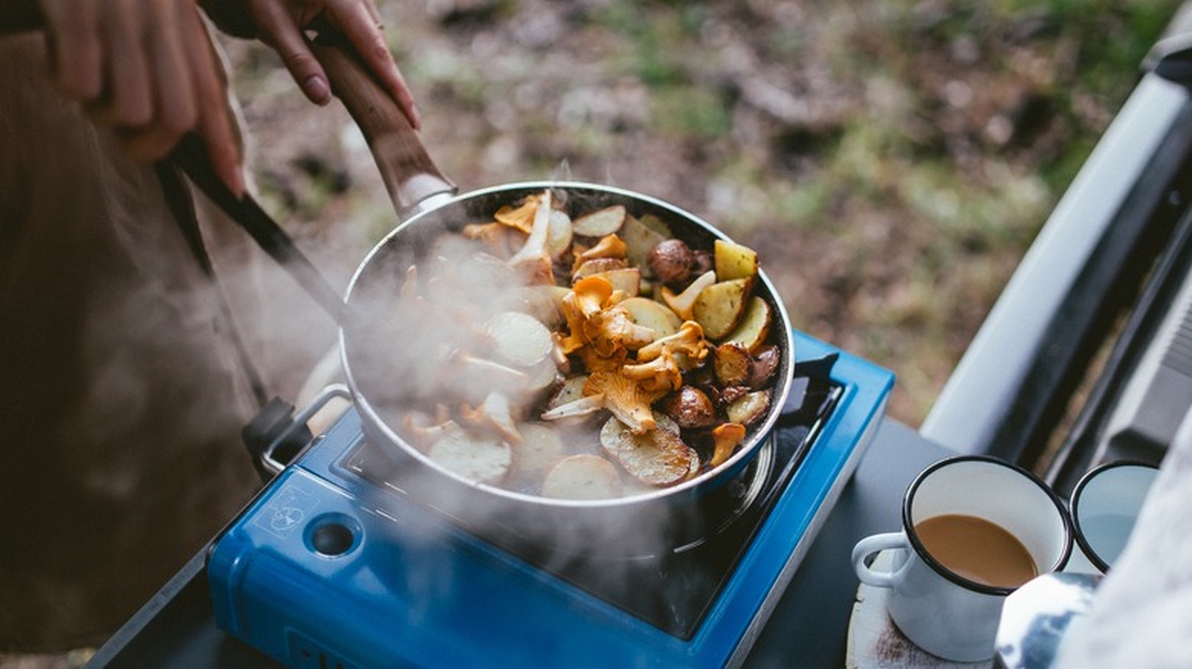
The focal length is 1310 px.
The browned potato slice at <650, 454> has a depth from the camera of 71.0 centimeters.
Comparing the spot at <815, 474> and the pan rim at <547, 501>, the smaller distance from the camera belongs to the pan rim at <547, 501>.
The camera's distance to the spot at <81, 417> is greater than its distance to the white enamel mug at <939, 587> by 21.9 centimeters.
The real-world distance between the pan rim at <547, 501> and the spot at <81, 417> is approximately 44.0 centimeters.
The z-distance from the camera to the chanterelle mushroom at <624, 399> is 72.3 centimeters.
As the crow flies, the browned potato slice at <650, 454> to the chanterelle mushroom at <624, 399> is 3.5 centimeters.
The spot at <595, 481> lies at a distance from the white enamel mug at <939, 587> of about 19.3 centimeters.
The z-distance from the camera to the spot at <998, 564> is 74.5 centimeters.
